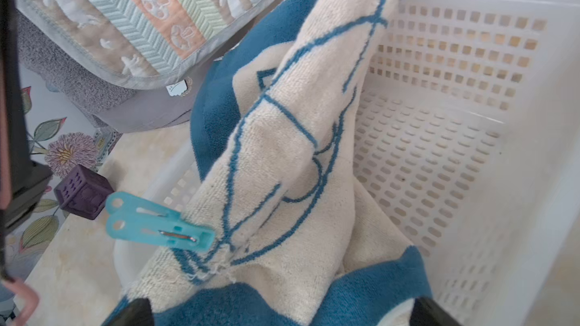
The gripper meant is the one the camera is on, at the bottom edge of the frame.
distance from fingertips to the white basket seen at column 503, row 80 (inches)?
About 11 in from the white basket seen at column 503, row 80.
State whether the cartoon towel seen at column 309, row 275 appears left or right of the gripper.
Right, that's it.
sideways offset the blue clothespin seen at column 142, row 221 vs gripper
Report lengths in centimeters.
It's 7 cm to the left.
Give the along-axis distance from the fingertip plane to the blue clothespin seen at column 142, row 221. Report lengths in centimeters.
It's 5 cm.
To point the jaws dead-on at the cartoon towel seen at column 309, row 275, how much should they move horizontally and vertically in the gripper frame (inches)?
To center the cartoon towel seen at column 309, row 275 on the tool axis, the gripper moves 1 in to the right and 3 in down.
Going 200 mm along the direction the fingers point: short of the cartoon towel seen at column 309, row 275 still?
No
